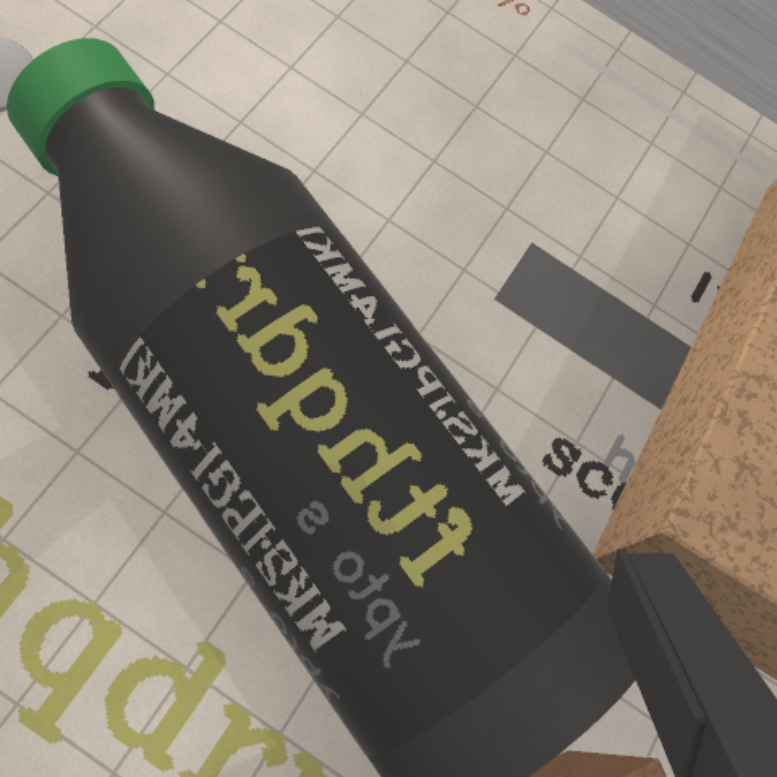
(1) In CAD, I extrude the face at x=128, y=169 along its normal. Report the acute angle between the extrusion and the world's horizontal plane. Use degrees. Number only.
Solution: 60
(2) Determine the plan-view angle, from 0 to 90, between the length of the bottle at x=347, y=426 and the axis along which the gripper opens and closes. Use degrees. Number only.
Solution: 55
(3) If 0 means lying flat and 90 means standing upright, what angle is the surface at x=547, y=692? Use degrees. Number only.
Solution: 7
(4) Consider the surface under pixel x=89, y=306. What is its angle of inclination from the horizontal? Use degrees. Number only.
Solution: 64
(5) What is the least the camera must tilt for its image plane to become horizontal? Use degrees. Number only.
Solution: 24
